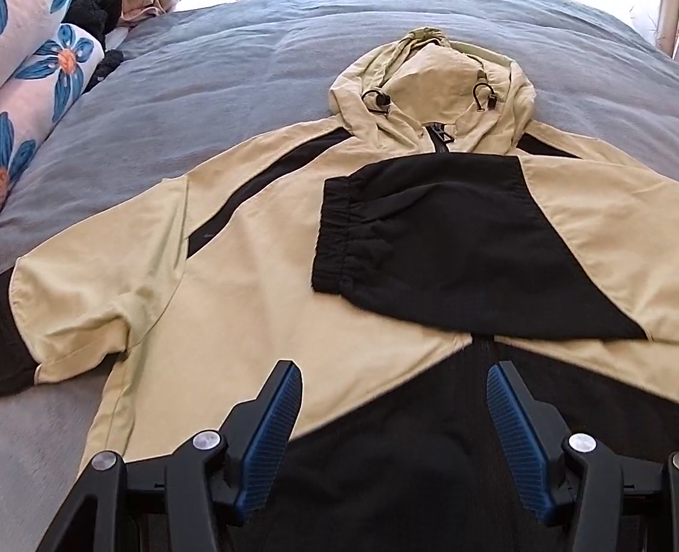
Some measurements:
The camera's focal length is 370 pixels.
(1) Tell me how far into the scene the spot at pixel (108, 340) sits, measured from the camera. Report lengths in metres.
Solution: Approximately 0.236 m
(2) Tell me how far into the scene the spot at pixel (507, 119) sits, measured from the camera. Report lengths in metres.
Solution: Approximately 0.358 m
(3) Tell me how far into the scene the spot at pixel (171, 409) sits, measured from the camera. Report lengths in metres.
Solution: Approximately 0.226 m
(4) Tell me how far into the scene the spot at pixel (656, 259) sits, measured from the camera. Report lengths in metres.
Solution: Approximately 0.244 m
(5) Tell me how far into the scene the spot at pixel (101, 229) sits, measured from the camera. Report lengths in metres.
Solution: Approximately 0.353 m
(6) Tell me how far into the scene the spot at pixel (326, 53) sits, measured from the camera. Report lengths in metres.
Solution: Approximately 0.536 m
